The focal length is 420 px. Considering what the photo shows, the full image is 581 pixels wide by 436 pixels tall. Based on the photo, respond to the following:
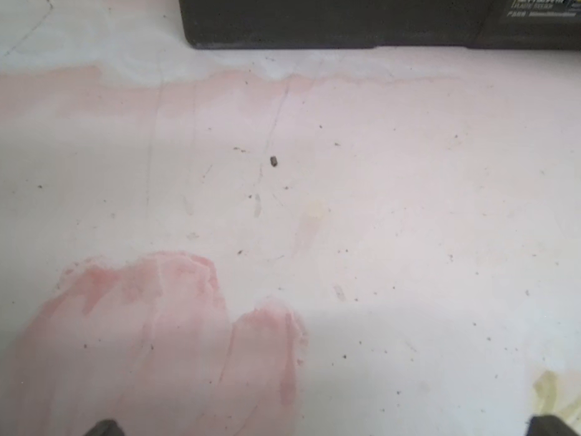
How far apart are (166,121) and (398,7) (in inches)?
6.21

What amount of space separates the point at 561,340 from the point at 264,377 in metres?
0.133

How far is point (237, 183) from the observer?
218mm

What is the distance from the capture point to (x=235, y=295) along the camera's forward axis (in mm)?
185

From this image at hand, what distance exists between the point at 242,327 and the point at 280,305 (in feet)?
0.058

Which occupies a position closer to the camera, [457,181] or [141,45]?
[457,181]

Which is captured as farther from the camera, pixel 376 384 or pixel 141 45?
pixel 141 45

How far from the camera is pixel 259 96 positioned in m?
0.254

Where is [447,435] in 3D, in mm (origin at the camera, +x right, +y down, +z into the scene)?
(60, 78, 158)

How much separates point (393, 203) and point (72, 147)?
0.547 feet

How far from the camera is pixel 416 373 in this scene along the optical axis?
0.170 m

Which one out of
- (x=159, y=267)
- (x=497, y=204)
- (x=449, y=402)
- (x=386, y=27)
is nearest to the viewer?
(x=449, y=402)

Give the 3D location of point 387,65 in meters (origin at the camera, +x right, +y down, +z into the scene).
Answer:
(0.067, -0.098, 0.279)

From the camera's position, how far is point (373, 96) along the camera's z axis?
26.1cm

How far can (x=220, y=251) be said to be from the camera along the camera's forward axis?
7.72 inches

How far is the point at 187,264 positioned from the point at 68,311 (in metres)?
0.048

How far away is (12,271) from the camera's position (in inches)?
7.32

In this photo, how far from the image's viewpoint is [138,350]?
6.73 inches

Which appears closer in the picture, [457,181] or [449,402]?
[449,402]

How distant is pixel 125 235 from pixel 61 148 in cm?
6.3

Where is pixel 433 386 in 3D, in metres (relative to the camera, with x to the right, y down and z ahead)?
(0.058, 0.064, 0.167)

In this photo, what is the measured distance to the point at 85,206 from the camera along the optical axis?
0.672 feet

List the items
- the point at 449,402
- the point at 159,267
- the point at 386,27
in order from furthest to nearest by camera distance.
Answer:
the point at 386,27 > the point at 159,267 > the point at 449,402
